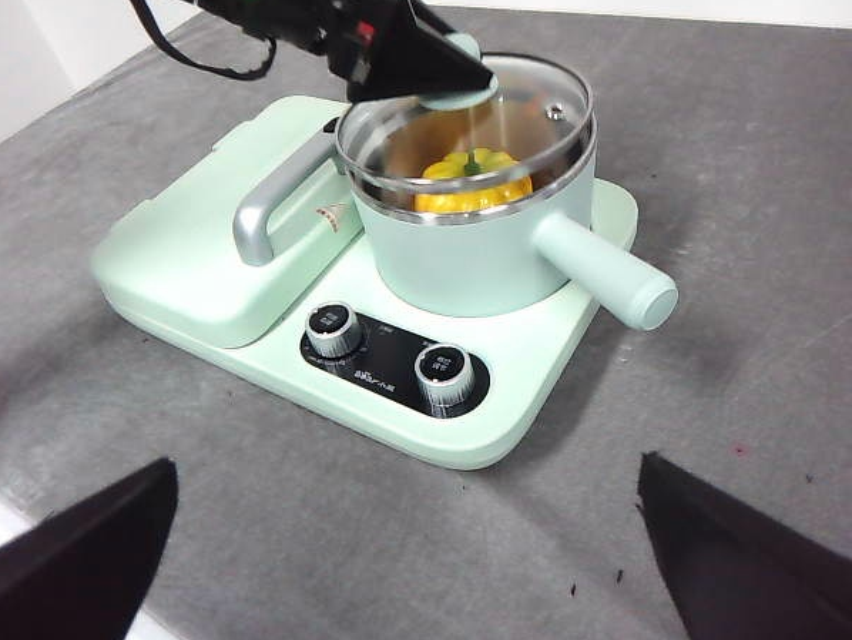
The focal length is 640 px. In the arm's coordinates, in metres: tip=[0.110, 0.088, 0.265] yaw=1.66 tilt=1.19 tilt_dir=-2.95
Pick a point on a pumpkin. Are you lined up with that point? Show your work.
Pumpkin: pixel (476, 198)
Going straight down, the gripper lands: below the image
Gap right in the image ≈ 0.014 m
Gap up in the image ≈ 0.241 m
Image right, in the arm's axes = (cos(yaw), sin(yaw)) = (cos(1.66), sin(1.66)) = (-0.089, 0.996)
Image up, in the arm's axes = (-sin(yaw), cos(yaw)) = (-0.996, -0.089)
Move = gap right * image right + gap up * image up = 0.014 * (-0.089, 0.996) + 0.241 * (-0.996, -0.089) = (-0.241, -0.008) m
Goal = tip + move = (0.110, 0.088) + (-0.241, -0.008) = (-0.131, 0.080) m
Length of the move = sqrt((-0.241)^2 + (-0.008)^2) = 0.241 m
Lined up (within 0.02 m)? 0.241 >= 0.02, so no
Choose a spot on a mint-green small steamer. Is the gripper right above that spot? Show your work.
Mint-green small steamer: pixel (476, 253)
Going straight down, the gripper lands: below the image
Gap right in the image ≈ 0.008 m
Gap up in the image ≈ 0.231 m
Image right, in the arm's axes = (cos(yaw), sin(yaw)) = (cos(1.66), sin(1.66)) = (-0.089, 0.996)
Image up, in the arm's axes = (-sin(yaw), cos(yaw)) = (-0.996, -0.089)
Move = gap right * image right + gap up * image up = 0.008 * (-0.089, 0.996) + 0.231 * (-0.996, -0.089) = (-0.231, -0.013) m
Goal = tip + move = (0.110, 0.088) + (-0.231, -0.013) = (-0.121, 0.075) m
Length of the move = sqrt((-0.231)^2 + (-0.013)^2) = 0.231 m
Lined up (within 0.02 m)? 0.231 >= 0.02, so no
